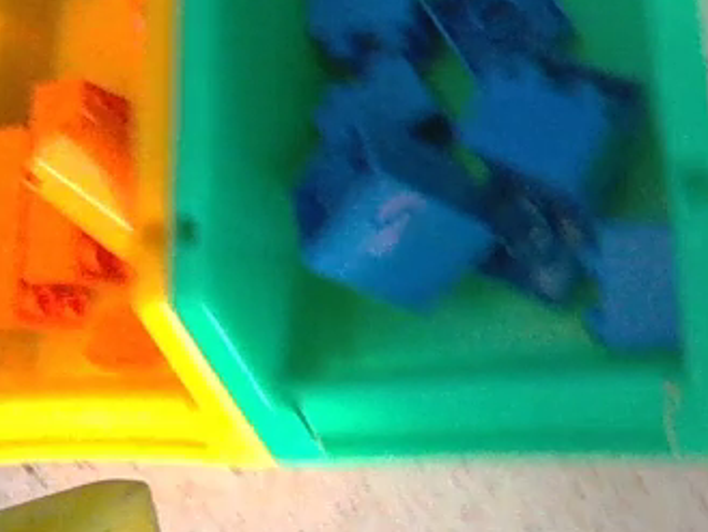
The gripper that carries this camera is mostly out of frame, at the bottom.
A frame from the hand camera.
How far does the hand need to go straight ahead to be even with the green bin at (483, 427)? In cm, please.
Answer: 9.2
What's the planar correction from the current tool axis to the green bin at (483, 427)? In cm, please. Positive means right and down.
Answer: 0.3, 6.6
